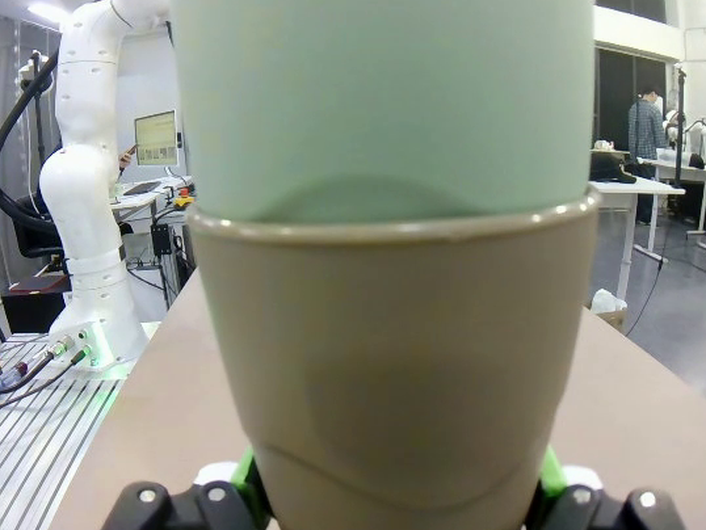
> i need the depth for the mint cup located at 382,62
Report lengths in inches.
2.0 in, roughly.
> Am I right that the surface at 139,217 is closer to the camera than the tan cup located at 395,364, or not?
No.
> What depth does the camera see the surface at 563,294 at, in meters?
The depth is 0.064 m.
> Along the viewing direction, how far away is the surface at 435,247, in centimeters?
Around 5.6 cm.
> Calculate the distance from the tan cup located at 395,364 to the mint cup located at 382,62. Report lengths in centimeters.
It's about 3.8 cm.
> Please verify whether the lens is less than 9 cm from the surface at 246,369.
Yes.
